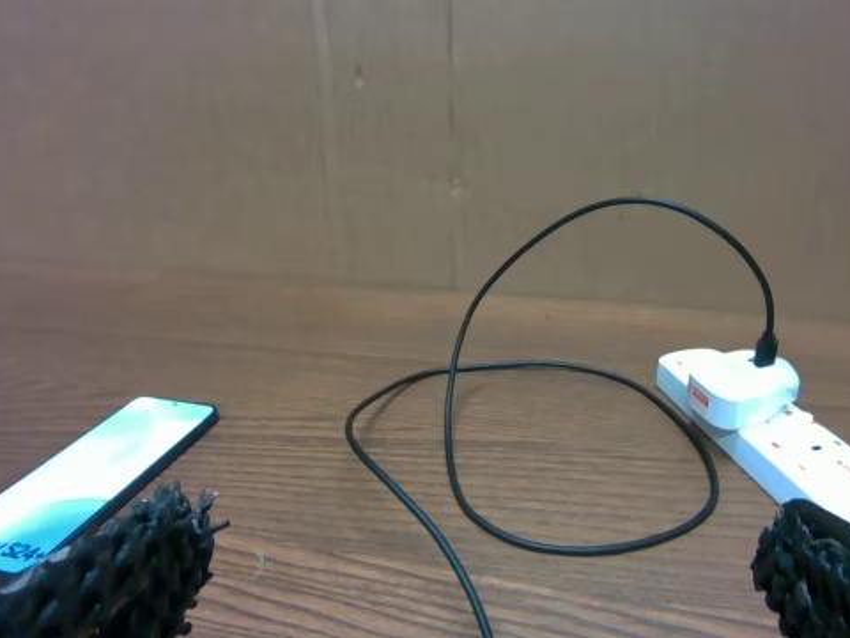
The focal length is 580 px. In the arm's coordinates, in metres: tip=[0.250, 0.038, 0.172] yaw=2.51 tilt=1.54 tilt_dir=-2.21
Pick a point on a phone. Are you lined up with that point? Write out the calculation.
Phone: pixel (75, 490)
Going straight down, the gripper lands: below the image
Error right in the image: about -0.263 m
Error up in the image: about 0.199 m
Image right, in the arm's axes = (cos(yaw), sin(yaw)) = (cos(2.51), sin(2.51)) = (-0.807, 0.590)
Image up, in the arm's axes = (-sin(yaw), cos(yaw)) = (-0.590, -0.807)
Move = error right * image right + error up * image up = -0.263 * (-0.807, 0.590) + 0.199 * (-0.590, -0.807) = (0.095, -0.316) m
Target = tip + move = (0.250, 0.038) + (0.095, -0.316) = (0.345, -0.278) m
Distance to move = sqrt(0.095^2 + (-0.316)^2) = 0.330 m
Lined up (within 0.02 m)? 0.330 >= 0.02, so no
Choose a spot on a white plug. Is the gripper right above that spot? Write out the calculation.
White plug: pixel (737, 397)
Going straight down, the gripper lands: below the image
Error right in the image: about 0.154 m
Error up in the image: about 0.240 m
Image right, in the arm's axes = (cos(yaw), sin(yaw)) = (cos(2.51), sin(2.51)) = (-0.807, 0.590)
Image up, in the arm's axes = (-sin(yaw), cos(yaw)) = (-0.590, -0.807)
Move = error right * image right + error up * image up = 0.154 * (-0.807, 0.590) + 0.240 * (-0.590, -0.807) = (-0.266, -0.103) m
Target = tip + move = (0.250, 0.038) + (-0.266, -0.103) = (-0.016, -0.065) m
Distance to move = sqrt((-0.266)^2 + (-0.103)^2) = 0.285 m
Lined up (within 0.02 m)? 0.285 >= 0.02, so no
